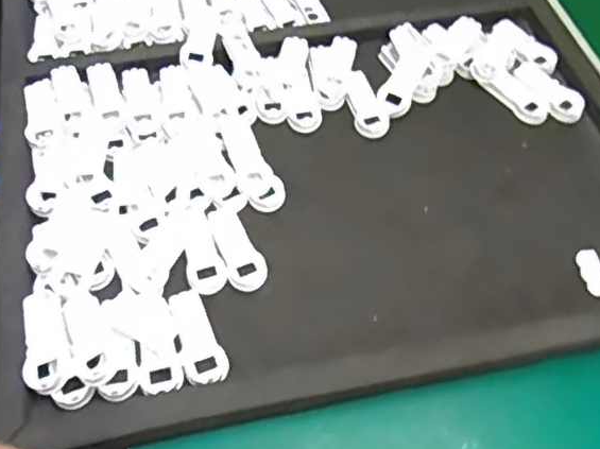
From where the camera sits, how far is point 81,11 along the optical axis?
516 mm

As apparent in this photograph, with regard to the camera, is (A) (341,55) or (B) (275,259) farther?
(A) (341,55)

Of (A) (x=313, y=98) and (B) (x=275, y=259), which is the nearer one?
(B) (x=275, y=259)

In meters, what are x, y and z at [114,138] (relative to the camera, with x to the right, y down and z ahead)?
(-0.127, -0.059, 0.452)

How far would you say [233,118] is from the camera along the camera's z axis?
0.470 meters

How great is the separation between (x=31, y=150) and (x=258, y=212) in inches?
6.21

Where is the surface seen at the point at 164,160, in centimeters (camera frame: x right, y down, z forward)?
(-9.1, -4.3, 44.6)

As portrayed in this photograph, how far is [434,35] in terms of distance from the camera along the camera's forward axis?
512mm

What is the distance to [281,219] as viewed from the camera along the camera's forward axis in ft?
1.432

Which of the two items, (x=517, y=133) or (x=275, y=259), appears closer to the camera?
(x=275, y=259)

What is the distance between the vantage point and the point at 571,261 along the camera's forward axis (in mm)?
429

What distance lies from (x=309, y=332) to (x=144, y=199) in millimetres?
134

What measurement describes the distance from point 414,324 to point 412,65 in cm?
19.2

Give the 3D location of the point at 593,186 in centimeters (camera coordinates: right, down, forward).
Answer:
(19.3, -2.6, 46.0)

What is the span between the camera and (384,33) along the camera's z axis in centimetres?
51.5

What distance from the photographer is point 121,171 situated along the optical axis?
0.439m

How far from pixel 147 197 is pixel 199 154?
0.154ft

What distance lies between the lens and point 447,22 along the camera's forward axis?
518 millimetres

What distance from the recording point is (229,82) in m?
0.478

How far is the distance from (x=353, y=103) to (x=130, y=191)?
0.169 meters

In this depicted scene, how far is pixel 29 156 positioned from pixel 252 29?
194mm
